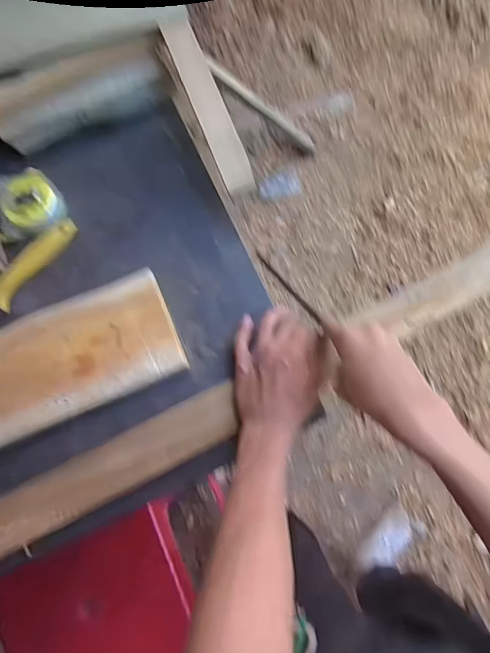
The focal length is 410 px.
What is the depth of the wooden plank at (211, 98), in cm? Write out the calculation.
Edge pixels: (172, 21), (245, 193)
Actual size: about 19.7 cm
Apparent size = sqrt((245 - 172)^2 + (193 - 21)^2) = 187 px
Depth = focal length * actual size / apparent size = 410 * 19.7 / 187 = 43.2 cm
